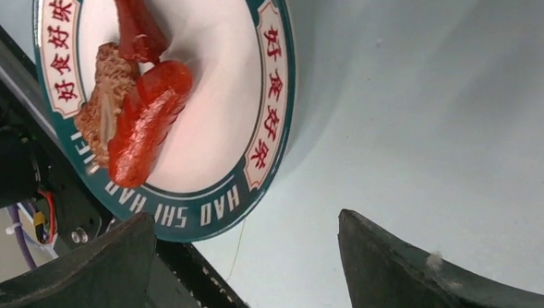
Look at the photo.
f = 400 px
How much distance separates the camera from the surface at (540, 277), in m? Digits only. 0.157
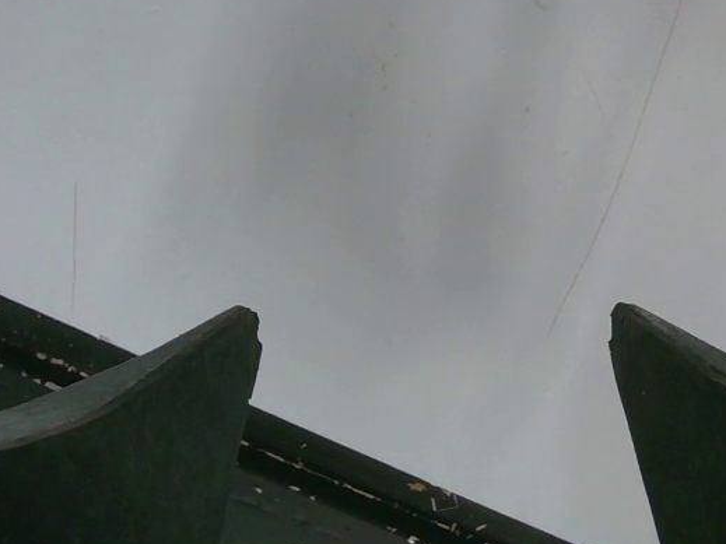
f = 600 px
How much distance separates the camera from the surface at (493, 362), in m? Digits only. 0.298
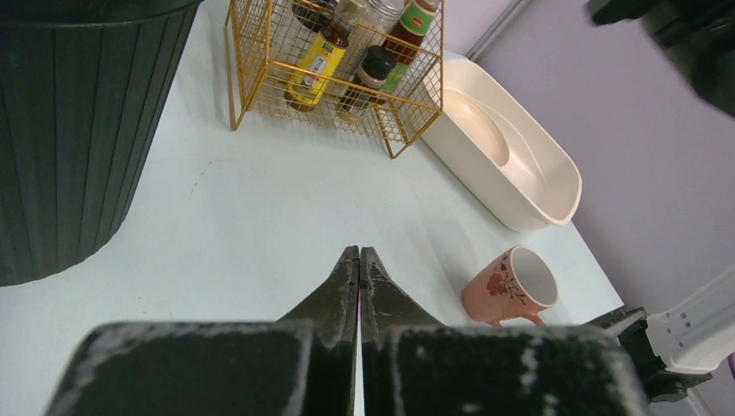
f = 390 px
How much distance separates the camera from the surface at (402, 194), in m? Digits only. 0.589
